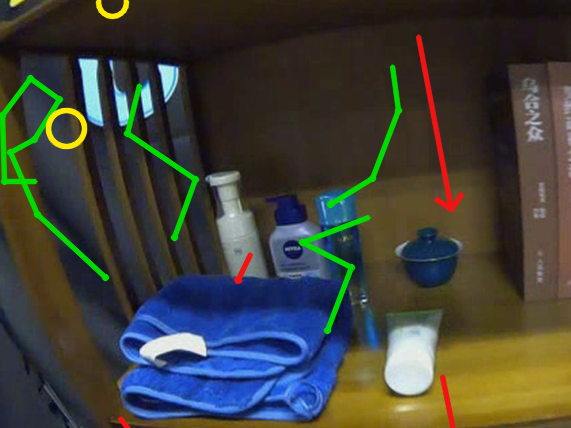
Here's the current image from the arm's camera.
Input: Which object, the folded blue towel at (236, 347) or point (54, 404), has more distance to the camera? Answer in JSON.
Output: {"estimate": "point (54, 404)"}
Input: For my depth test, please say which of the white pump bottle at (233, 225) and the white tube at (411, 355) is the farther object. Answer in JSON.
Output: {"estimate": "white pump bottle"}
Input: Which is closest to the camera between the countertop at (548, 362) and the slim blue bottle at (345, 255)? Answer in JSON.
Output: {"estimate": "countertop"}
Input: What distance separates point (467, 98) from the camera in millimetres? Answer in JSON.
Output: {"estimate_mm": 511}
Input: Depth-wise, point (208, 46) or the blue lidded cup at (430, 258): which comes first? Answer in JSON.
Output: {"estimate": "blue lidded cup at (430, 258)"}
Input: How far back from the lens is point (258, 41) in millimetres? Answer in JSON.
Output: {"estimate_mm": 542}
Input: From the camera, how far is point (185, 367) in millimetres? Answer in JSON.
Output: {"estimate_mm": 325}
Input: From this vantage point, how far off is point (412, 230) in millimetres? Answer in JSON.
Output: {"estimate_mm": 574}
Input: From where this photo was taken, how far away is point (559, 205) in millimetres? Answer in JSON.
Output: {"estimate_mm": 359}
